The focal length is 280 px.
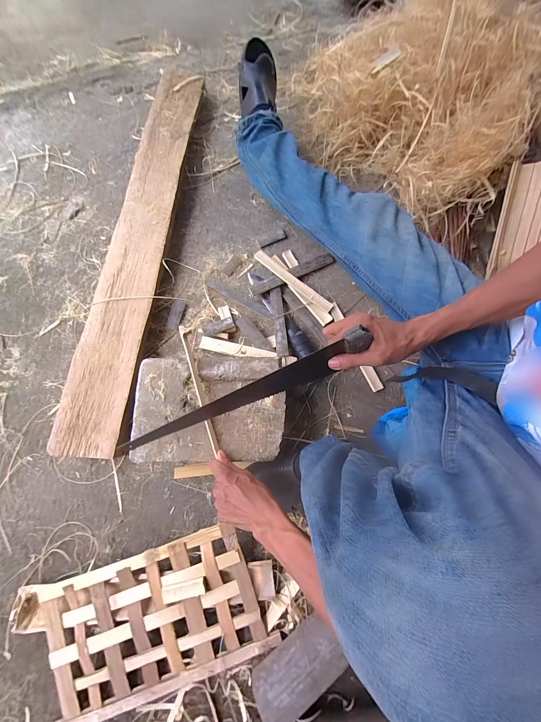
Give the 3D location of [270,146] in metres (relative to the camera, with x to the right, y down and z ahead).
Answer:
(0.000, -0.525, 0.677)

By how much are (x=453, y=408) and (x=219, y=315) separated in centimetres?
51.7

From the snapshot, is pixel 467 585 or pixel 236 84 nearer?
pixel 467 585

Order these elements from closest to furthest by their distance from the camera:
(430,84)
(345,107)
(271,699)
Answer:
(271,699)
(430,84)
(345,107)

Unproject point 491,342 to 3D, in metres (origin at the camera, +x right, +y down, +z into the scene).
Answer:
(0.306, -0.025, 0.382)

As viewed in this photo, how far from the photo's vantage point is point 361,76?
2.151ft

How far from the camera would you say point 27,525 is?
54.2 cm

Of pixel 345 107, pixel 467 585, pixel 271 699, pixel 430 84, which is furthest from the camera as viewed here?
pixel 345 107

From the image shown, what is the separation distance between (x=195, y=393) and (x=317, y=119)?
85.3 cm

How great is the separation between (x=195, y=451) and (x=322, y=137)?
35.88 inches

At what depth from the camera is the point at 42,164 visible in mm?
773

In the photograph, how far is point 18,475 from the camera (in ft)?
1.855

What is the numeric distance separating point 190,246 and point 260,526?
0.660 metres

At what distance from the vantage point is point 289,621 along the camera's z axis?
50.2 centimetres

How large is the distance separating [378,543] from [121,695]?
2.107ft

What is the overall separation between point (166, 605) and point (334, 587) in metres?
0.494

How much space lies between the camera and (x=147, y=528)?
551 millimetres

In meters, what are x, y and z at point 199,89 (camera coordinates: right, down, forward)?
(-0.202, -0.774, 0.787)

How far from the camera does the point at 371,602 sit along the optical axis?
5.15 inches

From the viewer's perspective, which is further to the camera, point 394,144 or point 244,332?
point 394,144

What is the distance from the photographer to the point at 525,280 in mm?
323

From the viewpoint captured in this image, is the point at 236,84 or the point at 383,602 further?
the point at 236,84

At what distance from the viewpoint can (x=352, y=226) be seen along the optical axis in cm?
54.5
